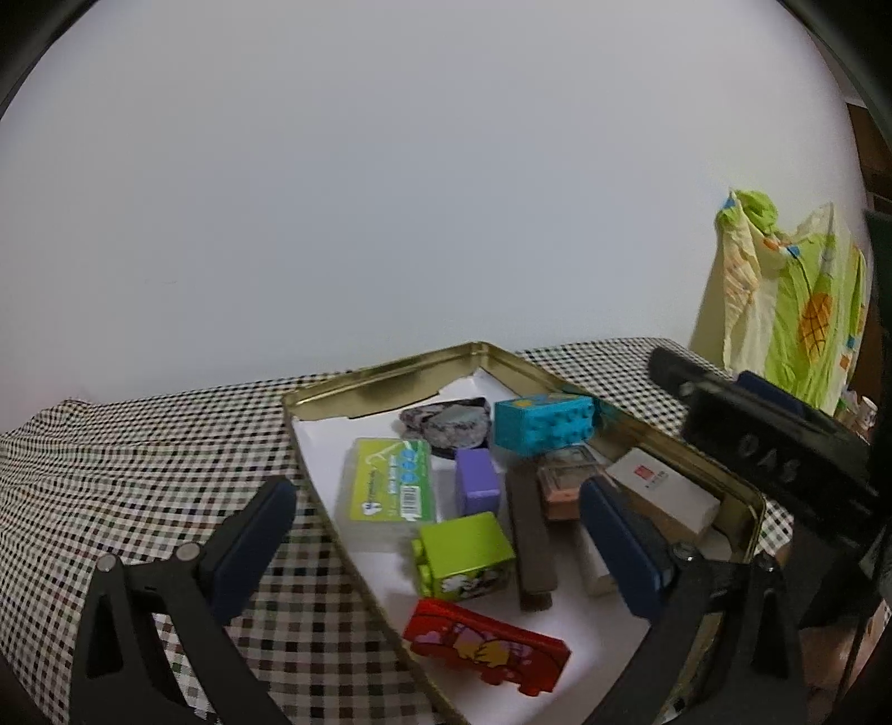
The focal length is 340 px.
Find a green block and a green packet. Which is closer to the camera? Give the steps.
Green block: pixel (463, 557), depth: about 13.0 cm
Green packet: pixel (391, 482), depth: about 18.0 cm
Compare the depths: 13.0 < 18.0
Closer: green block
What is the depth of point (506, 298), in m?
0.399
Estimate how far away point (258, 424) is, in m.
0.284
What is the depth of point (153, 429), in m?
0.265
